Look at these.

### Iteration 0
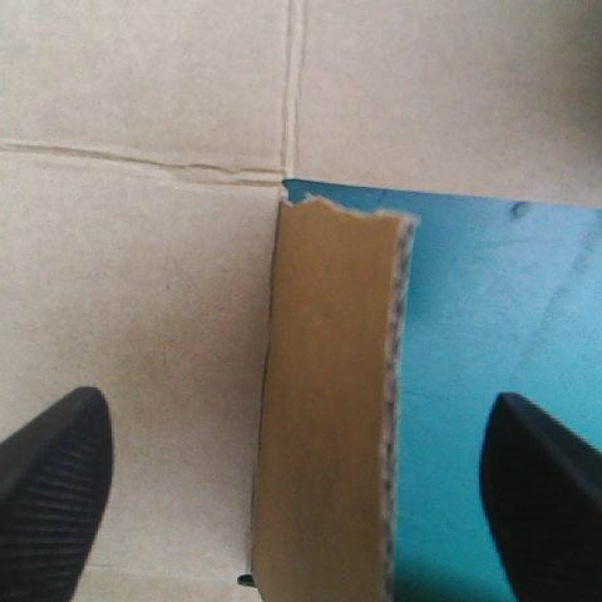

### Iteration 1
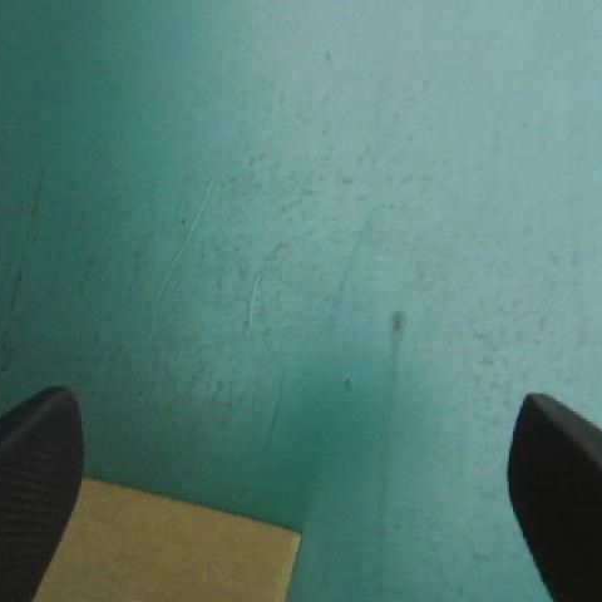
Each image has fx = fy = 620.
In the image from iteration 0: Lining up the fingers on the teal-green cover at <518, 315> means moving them 2.2 in right and 0.3 in up.
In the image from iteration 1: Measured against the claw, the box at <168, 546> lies left.
